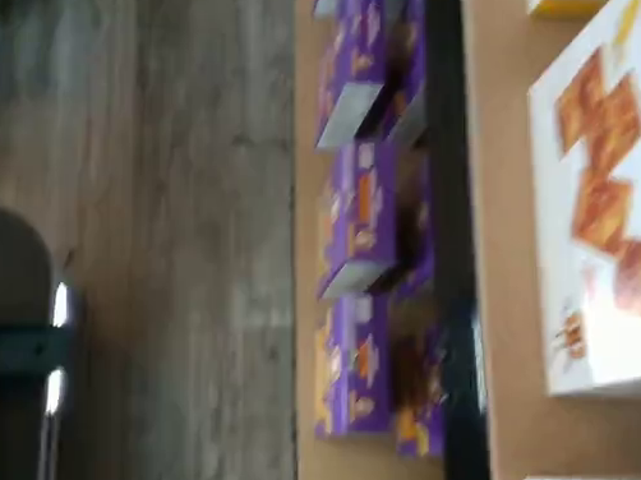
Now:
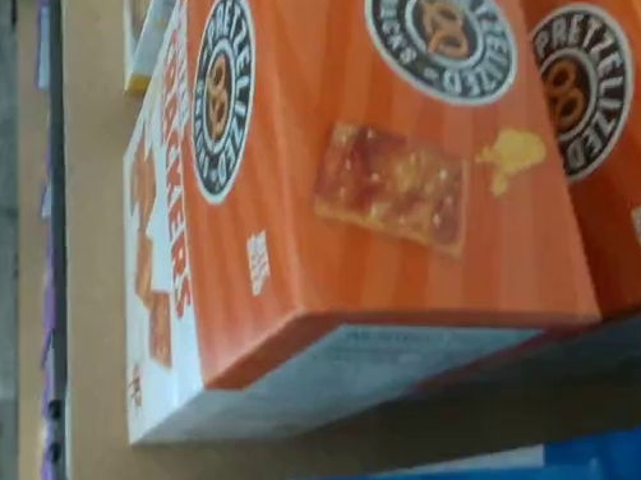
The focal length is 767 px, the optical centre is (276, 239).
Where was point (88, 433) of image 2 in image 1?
[506, 384]
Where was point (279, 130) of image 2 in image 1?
out of view
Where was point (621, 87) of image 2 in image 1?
out of view
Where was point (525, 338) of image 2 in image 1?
out of view
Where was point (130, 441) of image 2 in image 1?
[551, 391]
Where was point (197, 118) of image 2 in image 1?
out of view
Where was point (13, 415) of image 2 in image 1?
[288, 341]
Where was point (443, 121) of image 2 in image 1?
out of view
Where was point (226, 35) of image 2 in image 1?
out of view
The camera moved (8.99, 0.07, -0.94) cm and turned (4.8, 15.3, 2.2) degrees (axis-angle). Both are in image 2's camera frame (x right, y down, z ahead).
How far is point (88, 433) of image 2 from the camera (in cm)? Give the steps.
Match in image 1: (506, 384)
Lens distortion: small
With the camera's turn undone = (506, 384) rotated by (-4.8, -15.3, -2.2) degrees = (303, 439)
Parallax in x = 303 - 88 = 215 px
Pixels from centre = 303 - 276 = 27 px
Depth = (focal length * move right - pixels from centre * move ahead) / parallax = (767 * 8.99 - 27 * (-0.94)) / 215 = (6895.33 - (-25.38)) / 215 = 6920.71 / 215 = 32.2 cm
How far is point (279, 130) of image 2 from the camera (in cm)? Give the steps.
Match in image 1: out of view, so can't triangulate
Depth ≈ 16.3 cm
